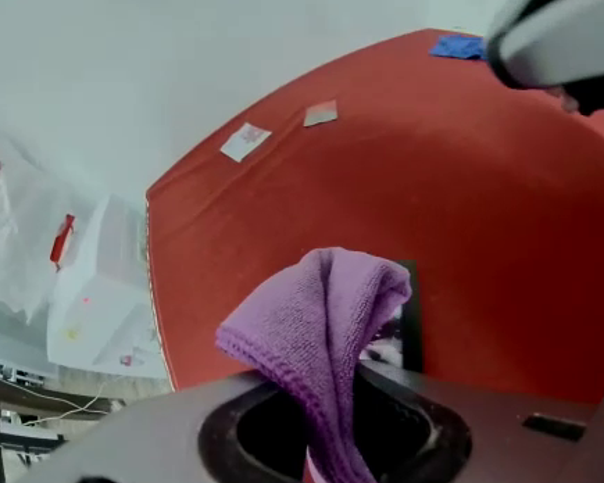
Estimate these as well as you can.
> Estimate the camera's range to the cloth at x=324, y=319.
Maybe 9.5 cm.
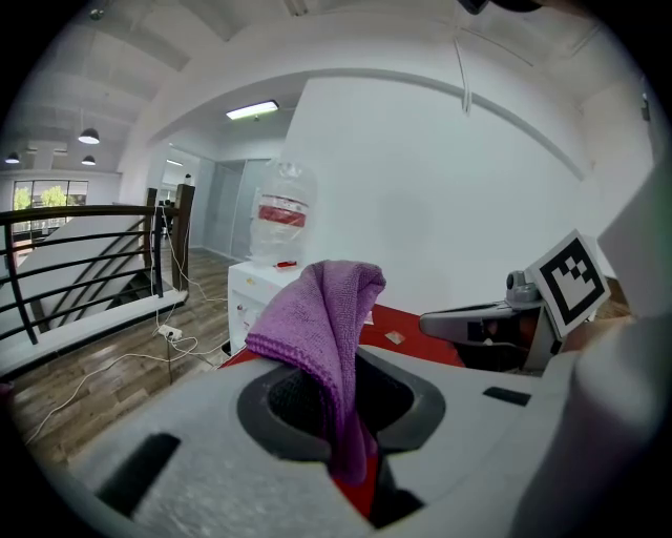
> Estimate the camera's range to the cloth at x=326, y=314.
Maybe 9.7 cm.
